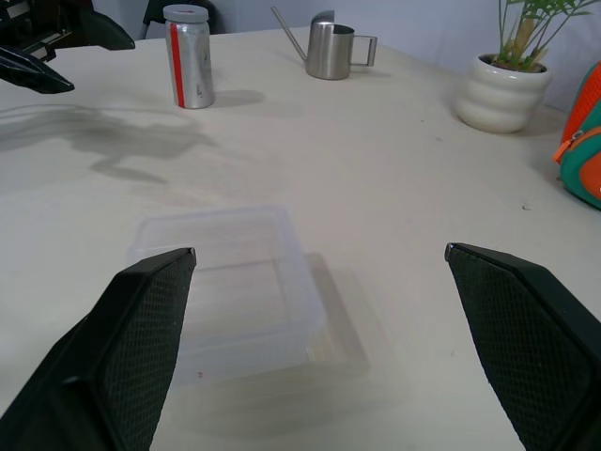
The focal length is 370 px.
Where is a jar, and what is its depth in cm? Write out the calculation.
Position in the image: (190, 55)
Endpoints: (168, 58), (209, 54)
Size in the image = sqrt((209 - 168)^2 + (58 - 54)^2) = 41 px
Physical size: about 4.9 cm
Depth = focal length * physical size / size in the image = 370 * 4.9 / 41 = 44.2 cm
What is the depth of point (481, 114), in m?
0.493
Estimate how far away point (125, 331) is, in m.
0.062
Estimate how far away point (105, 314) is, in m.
0.064
